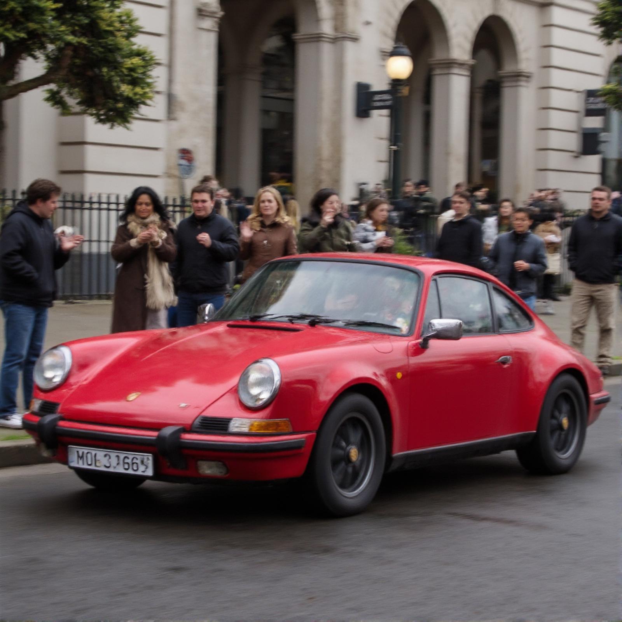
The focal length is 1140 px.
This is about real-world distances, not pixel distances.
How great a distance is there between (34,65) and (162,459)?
13819mm

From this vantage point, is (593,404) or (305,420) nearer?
(305,420)

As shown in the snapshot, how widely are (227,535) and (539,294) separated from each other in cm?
1383

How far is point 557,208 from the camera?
2098 cm

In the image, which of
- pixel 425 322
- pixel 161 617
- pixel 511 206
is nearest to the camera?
pixel 161 617

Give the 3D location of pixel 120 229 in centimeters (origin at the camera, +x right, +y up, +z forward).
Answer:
(-153, 65, 913)

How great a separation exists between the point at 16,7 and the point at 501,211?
24.9ft

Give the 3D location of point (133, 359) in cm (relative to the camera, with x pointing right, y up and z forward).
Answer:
(-97, -27, 625)

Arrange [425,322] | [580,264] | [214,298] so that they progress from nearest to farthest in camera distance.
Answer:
[425,322] → [214,298] → [580,264]

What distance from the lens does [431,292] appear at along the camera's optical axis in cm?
677

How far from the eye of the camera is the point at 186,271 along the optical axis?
9398mm

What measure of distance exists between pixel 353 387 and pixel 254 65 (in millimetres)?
22597

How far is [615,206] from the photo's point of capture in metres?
20.7

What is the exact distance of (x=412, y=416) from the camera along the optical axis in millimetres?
6242

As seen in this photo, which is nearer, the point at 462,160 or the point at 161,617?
the point at 161,617

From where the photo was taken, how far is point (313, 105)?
2358 cm

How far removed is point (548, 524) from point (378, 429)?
1013mm

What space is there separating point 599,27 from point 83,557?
2431 cm

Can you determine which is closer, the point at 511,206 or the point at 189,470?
the point at 189,470

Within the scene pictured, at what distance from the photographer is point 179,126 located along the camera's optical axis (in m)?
20.1

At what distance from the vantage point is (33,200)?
820cm

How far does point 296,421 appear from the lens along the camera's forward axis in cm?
557

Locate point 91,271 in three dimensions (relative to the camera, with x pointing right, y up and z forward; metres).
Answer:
(-3.24, 0.58, 16.86)
